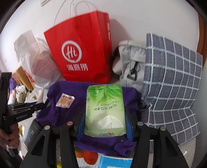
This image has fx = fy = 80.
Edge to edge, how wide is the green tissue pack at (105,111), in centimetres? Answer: about 5.0 cm
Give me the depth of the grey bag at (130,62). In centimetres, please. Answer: about 23.5 cm
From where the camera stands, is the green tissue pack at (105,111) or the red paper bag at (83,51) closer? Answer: the green tissue pack
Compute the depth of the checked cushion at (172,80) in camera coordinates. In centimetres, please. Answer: about 15.6 cm
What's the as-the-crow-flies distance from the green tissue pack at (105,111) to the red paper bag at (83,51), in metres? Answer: about 0.208 m
